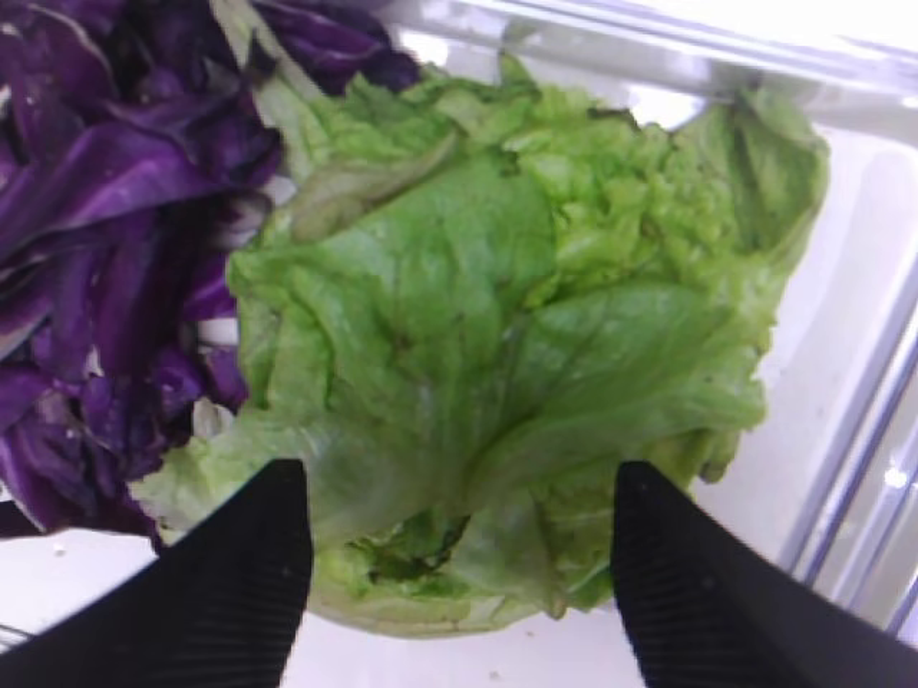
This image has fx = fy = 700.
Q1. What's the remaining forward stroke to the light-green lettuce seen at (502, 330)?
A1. Around 0.6 inches

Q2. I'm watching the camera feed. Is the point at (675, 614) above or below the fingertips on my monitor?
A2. Below

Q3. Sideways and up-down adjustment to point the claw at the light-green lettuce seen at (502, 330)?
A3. 0.3 inches right; 1.1 inches up

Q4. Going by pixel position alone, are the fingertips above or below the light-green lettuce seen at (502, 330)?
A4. Below

